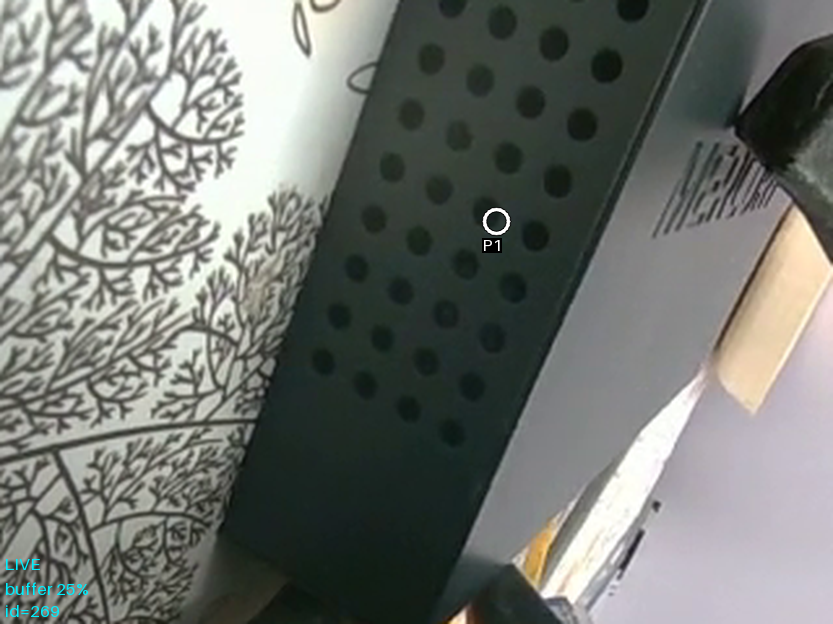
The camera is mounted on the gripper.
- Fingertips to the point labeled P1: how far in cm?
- About 7.1 cm.
